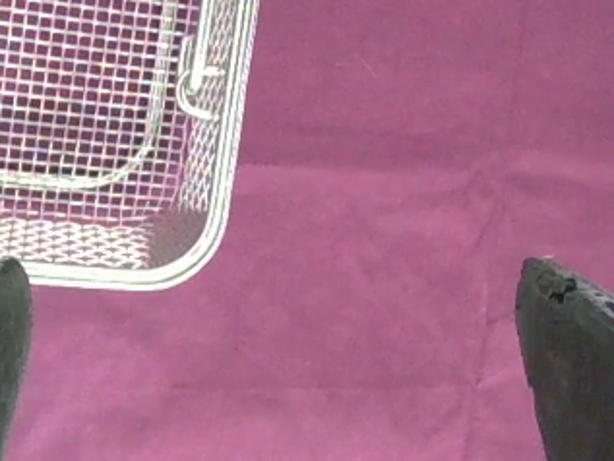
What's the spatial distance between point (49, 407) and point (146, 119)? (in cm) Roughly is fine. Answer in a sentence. The direct distance between point (49, 407) and point (146, 119) works out to 12 centimetres.
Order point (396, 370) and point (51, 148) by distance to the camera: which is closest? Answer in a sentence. From the camera's viewpoint, the closer of point (396, 370) and point (51, 148) is point (51, 148).
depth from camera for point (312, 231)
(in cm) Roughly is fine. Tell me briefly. The photo places point (312, 231) at a depth of 35 centimetres.
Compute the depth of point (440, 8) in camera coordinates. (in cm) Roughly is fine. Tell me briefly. Point (440, 8) has a depth from the camera of 35 centimetres.
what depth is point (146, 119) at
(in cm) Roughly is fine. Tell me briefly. The depth at point (146, 119) is 32 centimetres.
